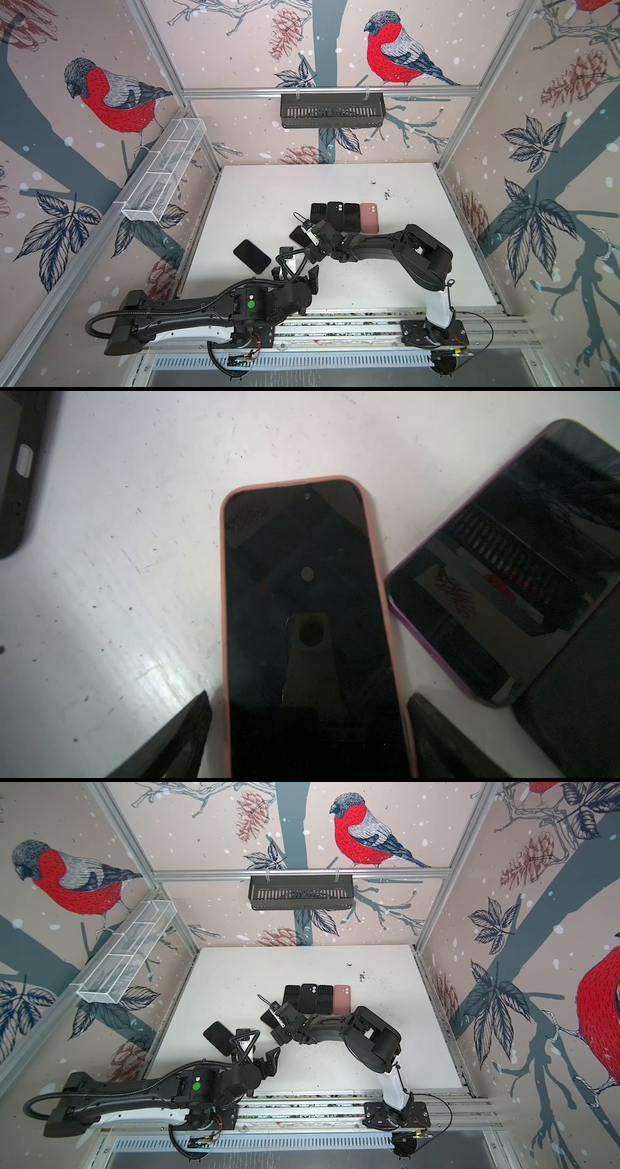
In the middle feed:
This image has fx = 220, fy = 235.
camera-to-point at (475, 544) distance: 10.6 cm
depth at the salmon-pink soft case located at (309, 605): 9.9 cm
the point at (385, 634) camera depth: 9.7 cm
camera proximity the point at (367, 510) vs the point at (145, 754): the point at (145, 754)
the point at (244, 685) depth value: 9.2 cm
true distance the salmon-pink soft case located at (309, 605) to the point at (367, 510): 5.5 cm
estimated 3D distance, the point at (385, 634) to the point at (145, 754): 9.3 cm
